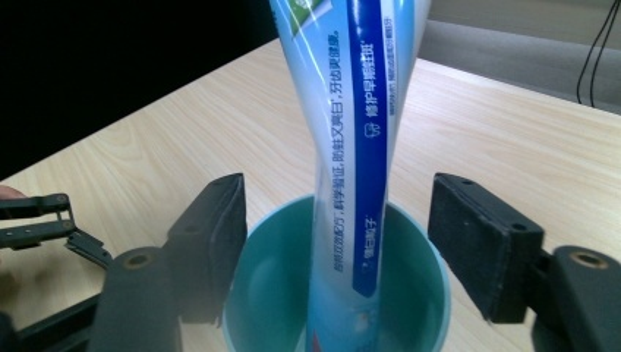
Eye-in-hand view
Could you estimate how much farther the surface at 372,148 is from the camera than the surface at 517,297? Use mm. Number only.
28
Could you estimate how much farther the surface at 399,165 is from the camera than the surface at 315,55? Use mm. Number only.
198
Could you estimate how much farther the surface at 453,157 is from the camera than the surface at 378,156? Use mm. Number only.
187
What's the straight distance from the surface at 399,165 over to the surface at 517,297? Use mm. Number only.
227
